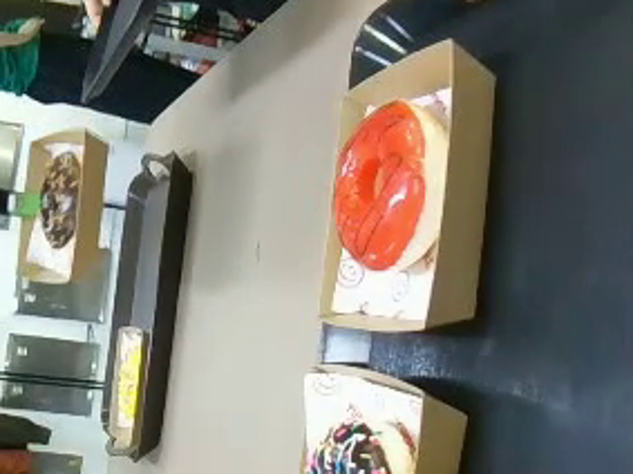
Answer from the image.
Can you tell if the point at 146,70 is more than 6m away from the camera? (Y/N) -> N.
